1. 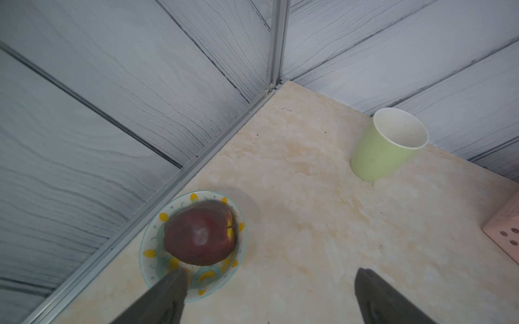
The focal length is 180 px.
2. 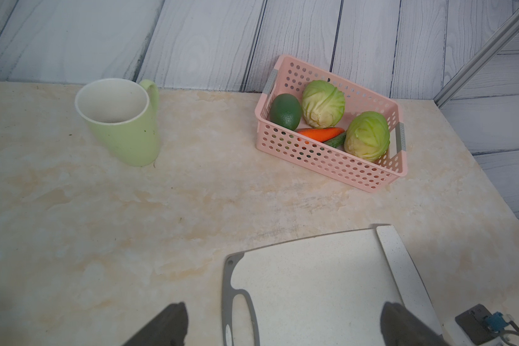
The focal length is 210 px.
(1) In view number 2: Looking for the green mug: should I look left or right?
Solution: left
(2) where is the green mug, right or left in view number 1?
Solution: right
